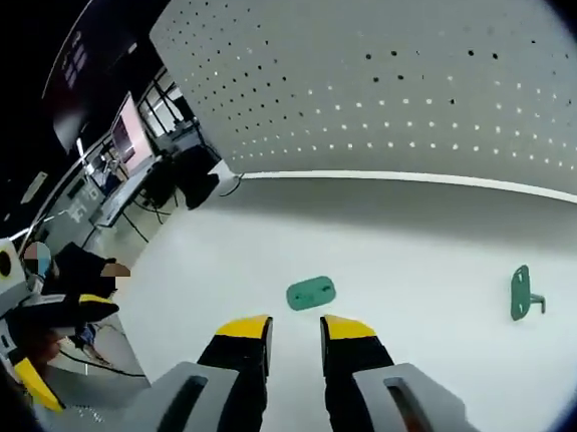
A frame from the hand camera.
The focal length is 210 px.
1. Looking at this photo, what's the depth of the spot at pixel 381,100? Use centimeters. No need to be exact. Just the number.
18
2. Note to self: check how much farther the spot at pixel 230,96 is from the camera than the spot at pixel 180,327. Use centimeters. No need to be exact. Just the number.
6
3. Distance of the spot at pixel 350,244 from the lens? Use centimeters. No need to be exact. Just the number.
21
